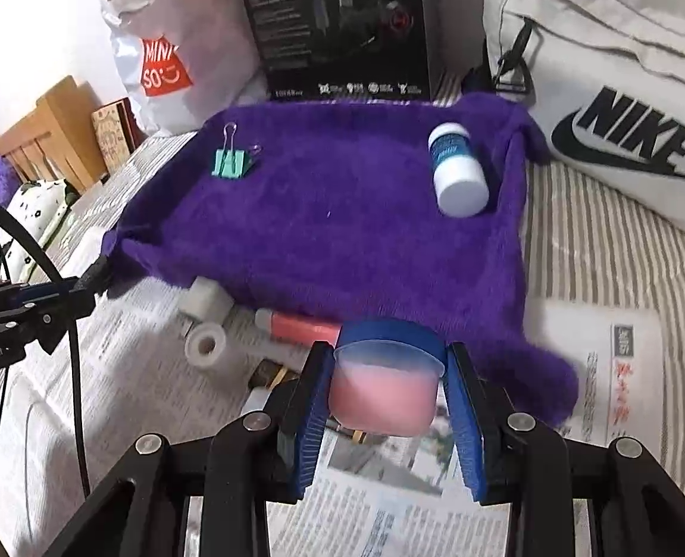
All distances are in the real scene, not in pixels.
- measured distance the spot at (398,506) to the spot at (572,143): 277 mm.
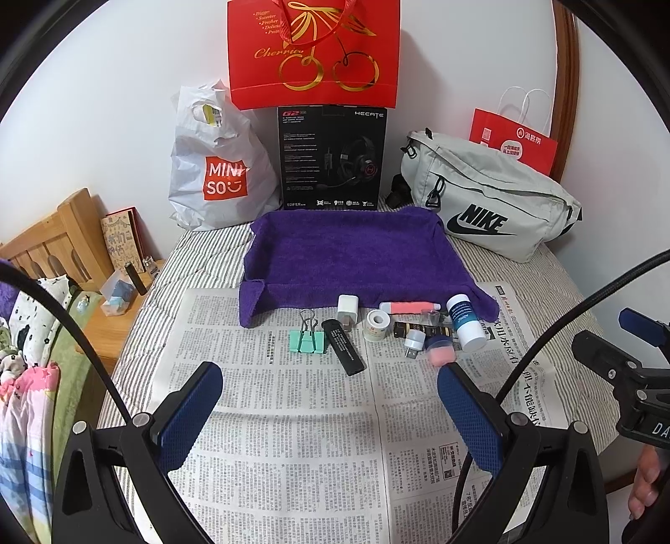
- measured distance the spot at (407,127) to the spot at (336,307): 466 mm.
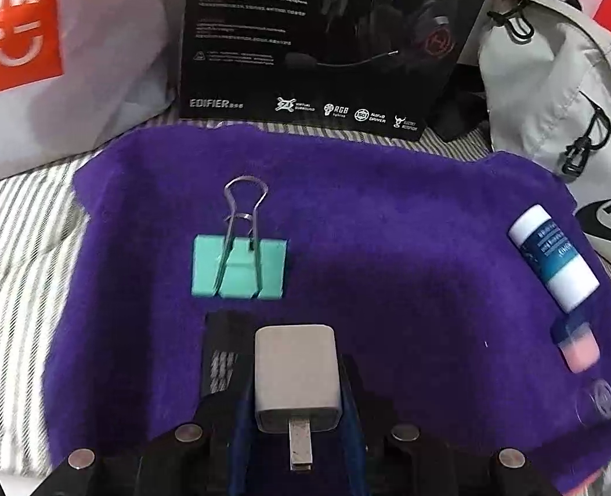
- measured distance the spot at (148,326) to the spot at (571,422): 242 mm.
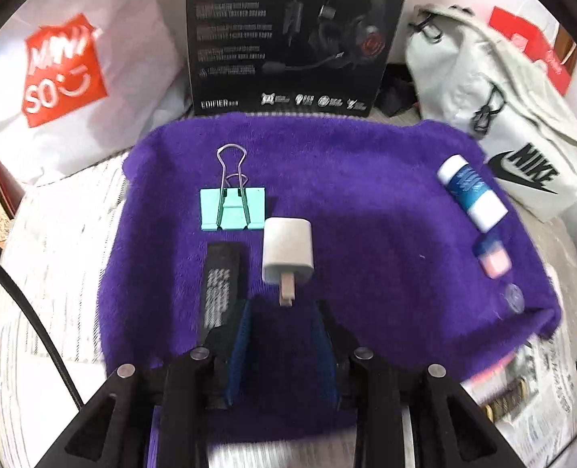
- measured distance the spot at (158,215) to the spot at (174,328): 71 mm.
